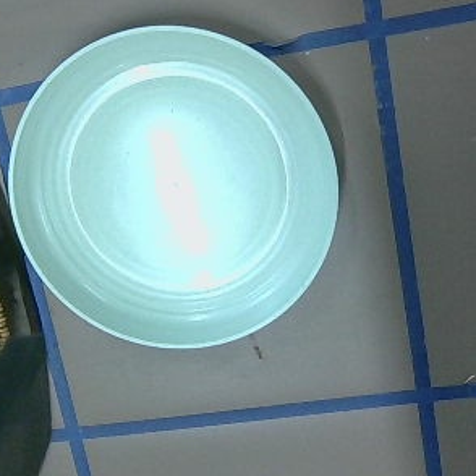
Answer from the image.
Query: How far back from the lens is the pale mint plate? I need it in cm. Digits only.
Result: 46.1
Query: I'm about to grab the pale mint plate. How wide is it? I need it in cm. Digits only.
Result: 19.6
